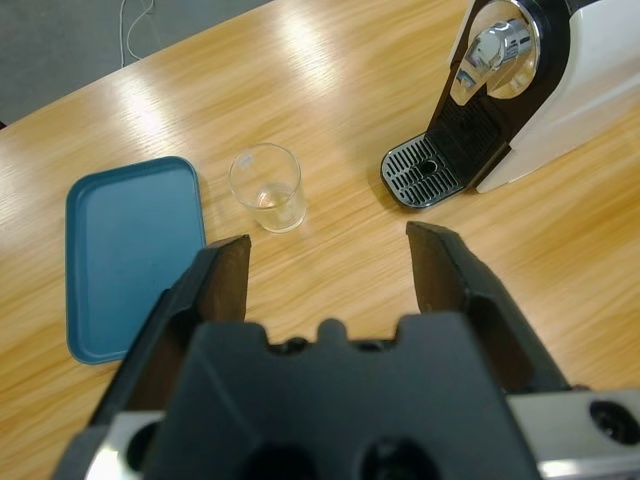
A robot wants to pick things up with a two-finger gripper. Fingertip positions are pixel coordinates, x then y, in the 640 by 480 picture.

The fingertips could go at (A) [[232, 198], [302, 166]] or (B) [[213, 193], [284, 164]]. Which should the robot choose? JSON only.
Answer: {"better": "A", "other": "finger_hits_object"}

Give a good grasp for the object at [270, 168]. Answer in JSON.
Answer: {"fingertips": [[230, 201], [305, 165]]}

